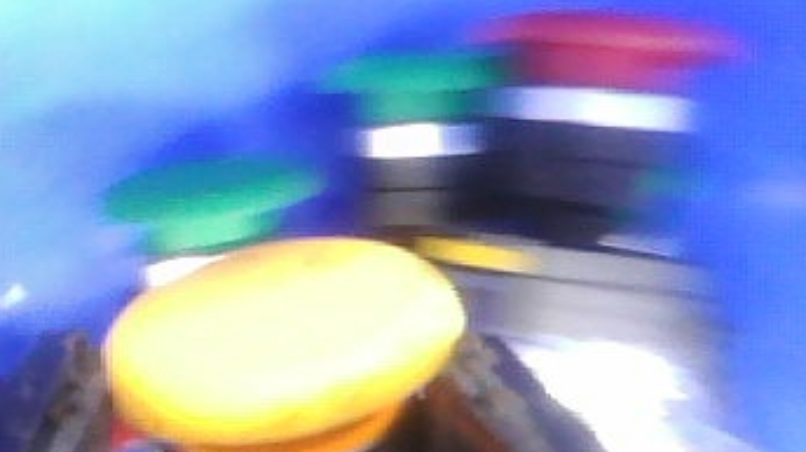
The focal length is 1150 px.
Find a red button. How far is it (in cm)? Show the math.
Location: (565, 48)
Edges: (603, 88), (607, 13)
Size in pixels = √((607 − 603)² + (88 − 13)²) = 75 px
Actual size ≈ 1.4 cm
Distance from the camera = focal length × actual size / size in pixels = 1150 × 1.4 / 75 = 21.5 cm
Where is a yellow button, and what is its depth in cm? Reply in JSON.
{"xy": [289, 340], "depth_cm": 11.2}
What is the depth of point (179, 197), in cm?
20.5
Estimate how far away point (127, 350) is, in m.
0.114
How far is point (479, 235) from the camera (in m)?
0.207
